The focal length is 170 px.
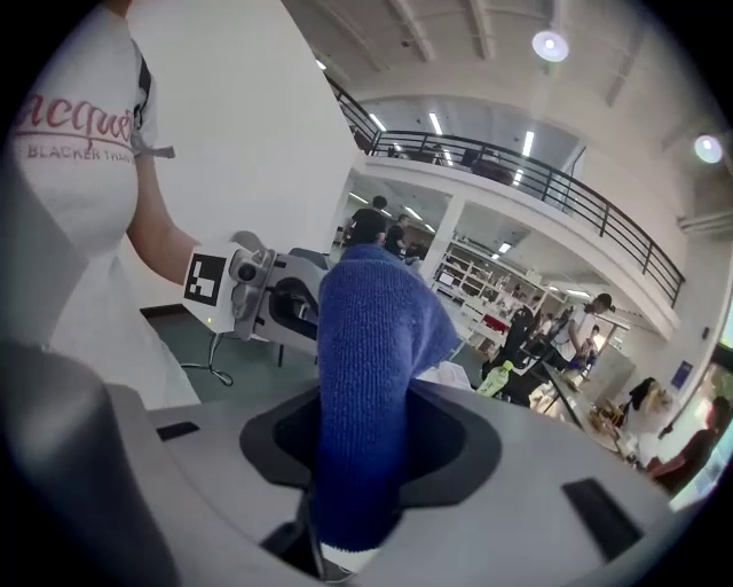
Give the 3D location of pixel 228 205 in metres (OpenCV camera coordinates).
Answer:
(-1.162, -0.720, 1.082)

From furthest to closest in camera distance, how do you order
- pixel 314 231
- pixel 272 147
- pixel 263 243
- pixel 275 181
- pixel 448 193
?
pixel 448 193, pixel 314 231, pixel 263 243, pixel 275 181, pixel 272 147

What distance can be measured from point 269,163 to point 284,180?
21.4 cm

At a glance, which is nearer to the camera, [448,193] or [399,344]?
[399,344]

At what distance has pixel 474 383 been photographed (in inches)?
76.79

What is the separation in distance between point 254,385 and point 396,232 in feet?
9.638

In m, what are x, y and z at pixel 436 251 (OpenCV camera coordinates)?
(1.231, -0.793, 3.065)

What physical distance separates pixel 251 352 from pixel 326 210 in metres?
1.718

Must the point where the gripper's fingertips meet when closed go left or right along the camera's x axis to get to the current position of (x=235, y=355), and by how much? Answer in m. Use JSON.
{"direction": "left", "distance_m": 1.133}

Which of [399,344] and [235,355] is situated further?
[235,355]

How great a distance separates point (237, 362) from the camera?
3.756 ft

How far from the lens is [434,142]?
295.8cm

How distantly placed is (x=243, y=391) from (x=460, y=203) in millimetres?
3861

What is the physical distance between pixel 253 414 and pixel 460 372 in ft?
2.356

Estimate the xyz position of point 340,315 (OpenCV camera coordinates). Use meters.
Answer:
(-0.013, 0.009, 0.072)

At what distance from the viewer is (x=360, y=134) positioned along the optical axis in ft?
11.954

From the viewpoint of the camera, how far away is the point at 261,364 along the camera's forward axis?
1241 mm

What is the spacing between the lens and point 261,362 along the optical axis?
1.252 meters

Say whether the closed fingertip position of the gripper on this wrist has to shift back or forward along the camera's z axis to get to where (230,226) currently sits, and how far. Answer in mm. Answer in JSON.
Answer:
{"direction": "forward", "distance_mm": 1086}

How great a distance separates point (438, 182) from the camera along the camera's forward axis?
9.340ft

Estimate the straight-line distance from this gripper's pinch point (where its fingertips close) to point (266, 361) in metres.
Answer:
1.560

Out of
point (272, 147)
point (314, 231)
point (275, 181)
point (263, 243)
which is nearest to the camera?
point (272, 147)

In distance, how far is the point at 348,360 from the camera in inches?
2.71

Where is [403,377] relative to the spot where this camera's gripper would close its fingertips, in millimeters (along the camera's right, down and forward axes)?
(21, -16, -35)

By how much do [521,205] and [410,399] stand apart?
358.8 cm

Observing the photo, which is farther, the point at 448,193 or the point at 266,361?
the point at 448,193

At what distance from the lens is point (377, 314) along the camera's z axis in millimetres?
71
